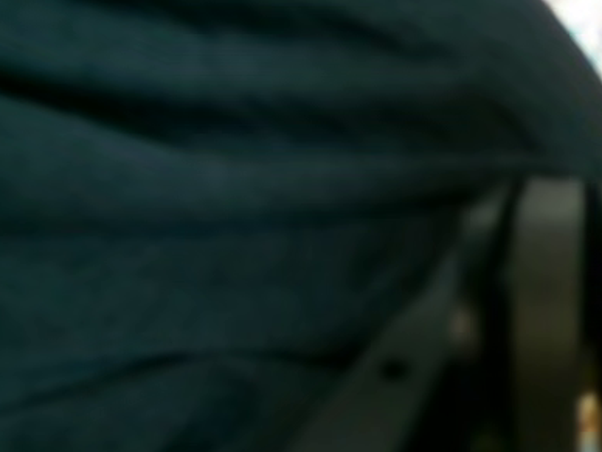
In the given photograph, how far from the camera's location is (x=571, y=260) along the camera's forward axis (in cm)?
9.3

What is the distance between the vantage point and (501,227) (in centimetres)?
10.2

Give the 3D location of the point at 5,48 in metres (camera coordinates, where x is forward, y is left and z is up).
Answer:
(0.171, 0.047, 0.030)

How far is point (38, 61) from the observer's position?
0.17 m

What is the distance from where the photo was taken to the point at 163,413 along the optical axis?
0.512ft

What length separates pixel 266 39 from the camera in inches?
5.99

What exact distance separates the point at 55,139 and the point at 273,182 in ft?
0.13

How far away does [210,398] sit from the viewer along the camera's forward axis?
153 millimetres

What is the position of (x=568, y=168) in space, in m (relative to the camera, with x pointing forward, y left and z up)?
(0.130, -0.041, 0.009)

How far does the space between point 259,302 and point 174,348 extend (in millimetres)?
17

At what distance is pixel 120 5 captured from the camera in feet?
0.54

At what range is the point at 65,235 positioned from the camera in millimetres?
166

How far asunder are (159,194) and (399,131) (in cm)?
4.3

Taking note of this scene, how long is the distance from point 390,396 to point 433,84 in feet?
0.23

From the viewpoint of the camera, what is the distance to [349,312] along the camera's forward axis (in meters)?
0.14

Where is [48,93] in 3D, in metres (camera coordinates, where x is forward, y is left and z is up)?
(0.169, 0.041, 0.022)
